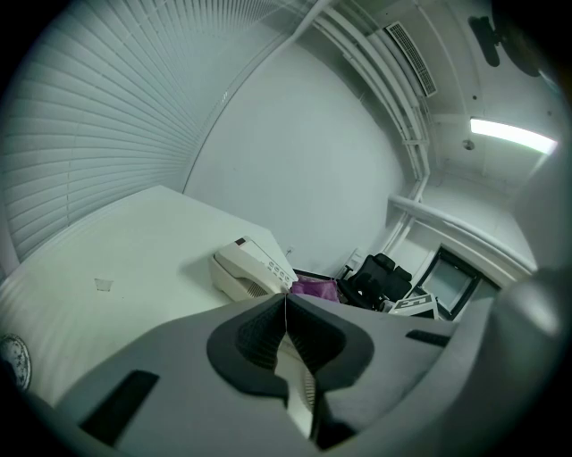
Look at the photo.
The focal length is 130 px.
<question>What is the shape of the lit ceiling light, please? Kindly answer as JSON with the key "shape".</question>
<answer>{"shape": "long rectangle"}</answer>
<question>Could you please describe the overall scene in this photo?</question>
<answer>This is a wide, fisheye view of an indoor room with pale walls, seen from just behind a gripper with dark fingers. A cream-coloured device rests on a white surface beside window blinds, with something purple and a black chair beyond it. Pipes, a vent and a bright light can be seen overhead.</answer>
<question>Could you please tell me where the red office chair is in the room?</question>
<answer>The chair is black, not red; it's right of the purple item.</answer>
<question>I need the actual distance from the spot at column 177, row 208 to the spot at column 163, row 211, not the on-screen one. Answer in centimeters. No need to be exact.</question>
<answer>7 cm</answer>
